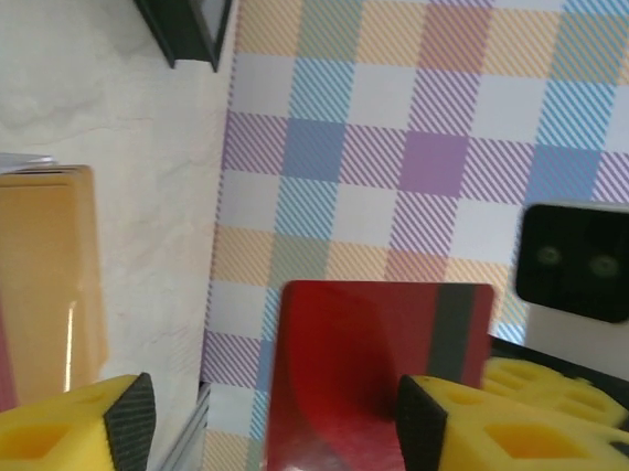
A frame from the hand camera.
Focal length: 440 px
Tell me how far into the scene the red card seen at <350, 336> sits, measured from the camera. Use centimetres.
8.7
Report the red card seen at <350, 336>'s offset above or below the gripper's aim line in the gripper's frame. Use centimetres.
1.5 up
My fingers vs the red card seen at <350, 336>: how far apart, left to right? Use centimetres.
1.5 right
